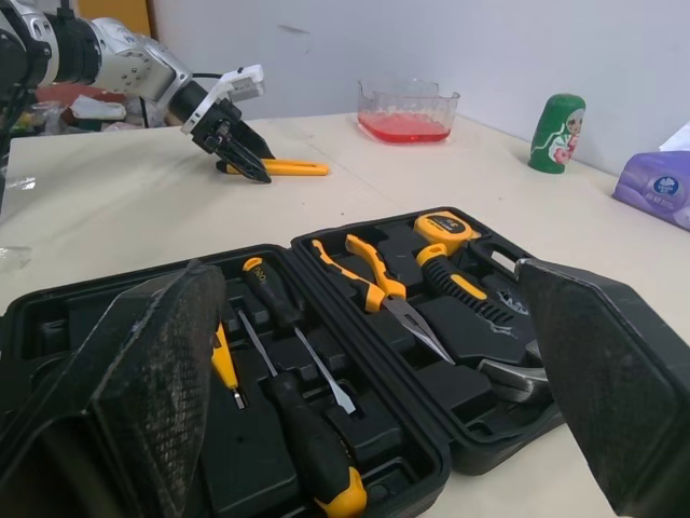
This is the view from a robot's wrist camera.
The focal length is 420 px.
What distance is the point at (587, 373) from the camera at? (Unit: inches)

2.8 in.

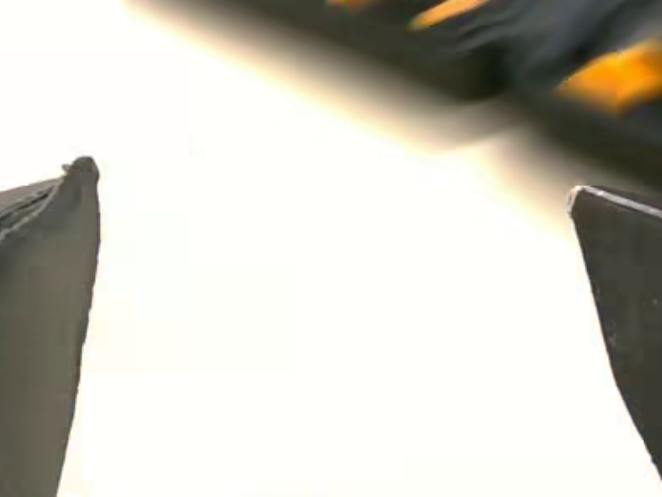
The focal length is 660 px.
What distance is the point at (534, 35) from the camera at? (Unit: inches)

8.9 in.

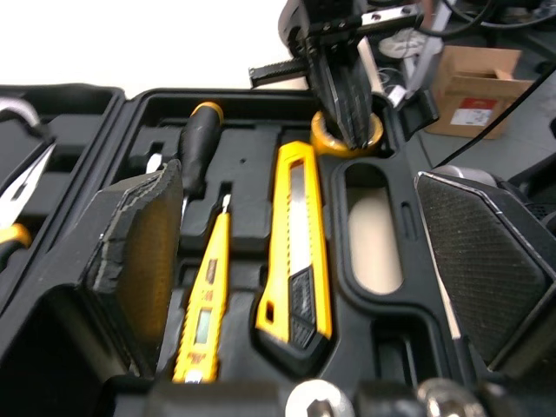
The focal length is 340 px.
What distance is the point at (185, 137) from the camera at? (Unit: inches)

8.9 in.

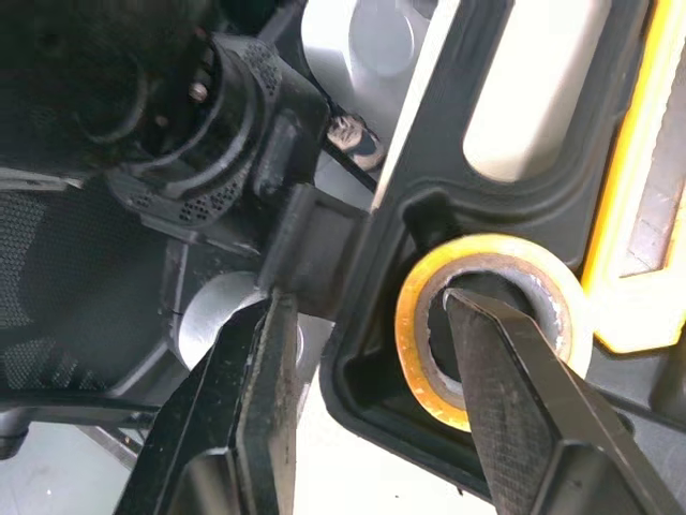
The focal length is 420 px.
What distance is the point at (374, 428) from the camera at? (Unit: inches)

4.3 in.

